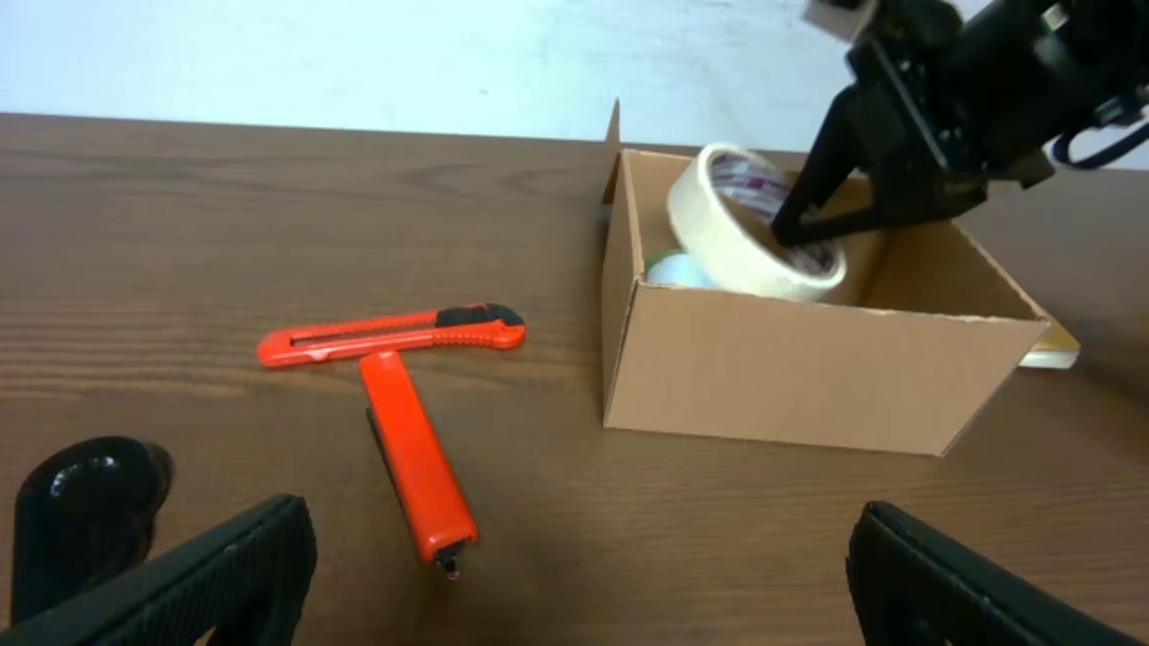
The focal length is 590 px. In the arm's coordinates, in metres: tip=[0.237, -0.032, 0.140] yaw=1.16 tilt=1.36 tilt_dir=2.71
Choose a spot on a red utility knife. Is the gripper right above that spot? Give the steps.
Red utility knife: at (485, 323)
Where the gripper would land: below the image
Gap right in the image ≈ -0.041 m
Gap up in the image ≈ 0.221 m
Image right, in the arm's axes = (cos(yaw), sin(yaw)) = (cos(1.16), sin(1.16)) = (0.399, 0.917)
Image up, in the arm's axes = (-sin(yaw), cos(yaw)) = (-0.917, 0.399)
Move = gap right × image right + gap up × image up = -0.041 × (0.399, 0.917) + 0.221 × (-0.917, 0.399) = (-0.219, 0.051) m
Target = tip + move = (0.237, -0.032) + (-0.219, 0.051) = (0.018, 0.019) m
Length of the move = √((-0.219)² + 0.051²) = 0.225 m
Lined up (within 0.02 m)? 0.225 ≥ 0.02, so no
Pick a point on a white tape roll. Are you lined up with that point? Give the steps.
White tape roll: at (727, 173)
Where the gripper would land: below the image
Gap right in the image ≈ 0.085 m
Gap up in the image ≈ 0.245 m
Image right, in the arm's axes = (cos(yaw), sin(yaw)) = (cos(1.16), sin(1.16)) = (0.399, 0.917)
Image up, in the arm's axes = (-sin(yaw), cos(yaw)) = (-0.917, 0.399)
Move = gap right × image right + gap up × image up = 0.085 × (0.399, 0.917) + 0.245 × (-0.917, 0.399) = (-0.191, 0.176) m
Target = tip + move = (0.237, -0.032) + (-0.191, 0.176) = (0.046, 0.144) m
Length of the move = √((-0.191)² + 0.176²) = 0.260 m
Lined up (within 0.02 m)? 0.260 ≥ 0.02, so no
